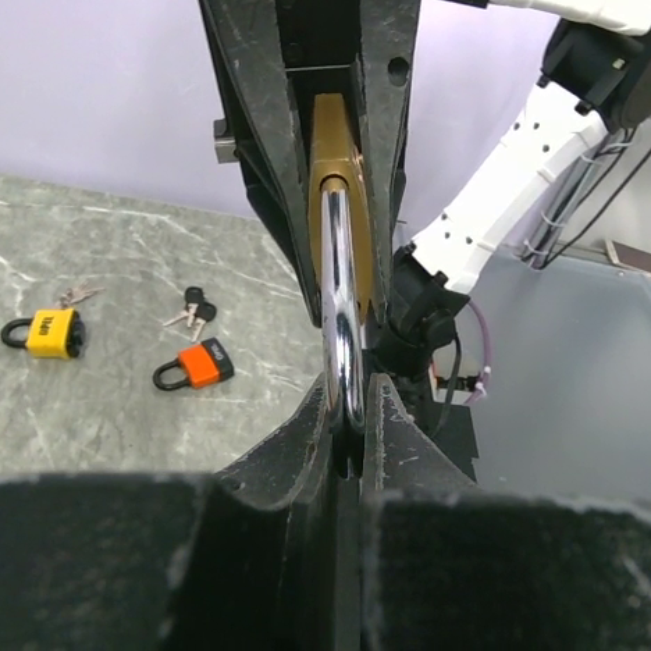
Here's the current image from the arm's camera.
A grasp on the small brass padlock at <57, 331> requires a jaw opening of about 0.045 m.
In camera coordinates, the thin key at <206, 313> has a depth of 0.599 m.
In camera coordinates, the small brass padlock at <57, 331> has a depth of 0.504 m.
